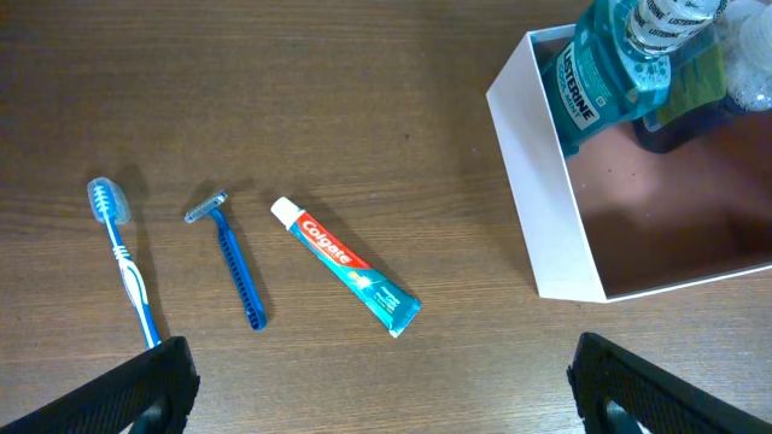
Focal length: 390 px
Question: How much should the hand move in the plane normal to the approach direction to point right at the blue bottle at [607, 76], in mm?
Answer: Move 133mm to the right and 46mm up.

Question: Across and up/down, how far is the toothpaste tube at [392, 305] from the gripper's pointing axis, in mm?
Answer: You'd move 5mm to the right and 129mm down.

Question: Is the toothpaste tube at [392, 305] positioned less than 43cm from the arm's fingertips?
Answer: yes

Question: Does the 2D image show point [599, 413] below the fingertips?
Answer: Yes.

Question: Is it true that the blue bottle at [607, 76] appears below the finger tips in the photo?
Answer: No.

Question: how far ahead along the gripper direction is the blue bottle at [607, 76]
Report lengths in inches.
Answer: 7in from the fingertips.

